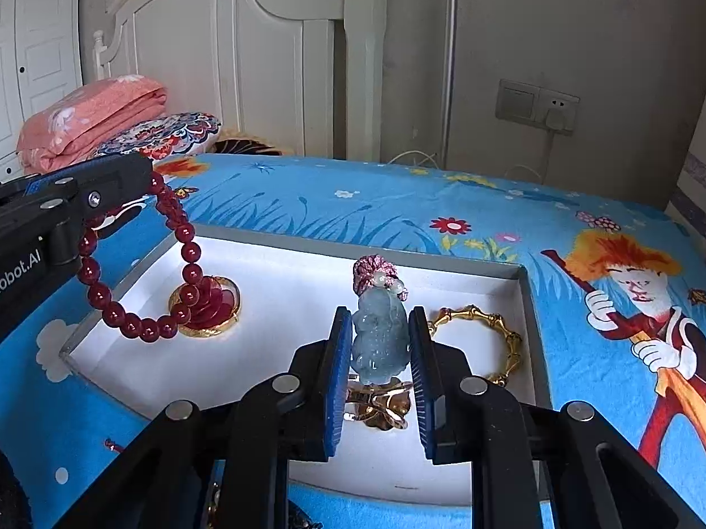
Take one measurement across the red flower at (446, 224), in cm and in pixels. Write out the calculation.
Physical size ~ 4.0 cm
Edges: (431, 223), (470, 227)
Size in pixels = sqrt((470 - 431)**2 + (227 - 223)**2) = 39 px
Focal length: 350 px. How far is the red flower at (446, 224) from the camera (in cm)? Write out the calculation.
Distance from the camera = focal length * physical size / size in pixels = 350 * 4.0 / 39 = 35.9 cm
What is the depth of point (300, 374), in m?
0.084
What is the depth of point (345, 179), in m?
0.424
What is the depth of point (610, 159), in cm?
62.4
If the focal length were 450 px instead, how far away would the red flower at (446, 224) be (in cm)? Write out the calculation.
Distance from the camera = focal length * physical size / size in pixels = 450 * 4.0 / 39 = 46.2 cm
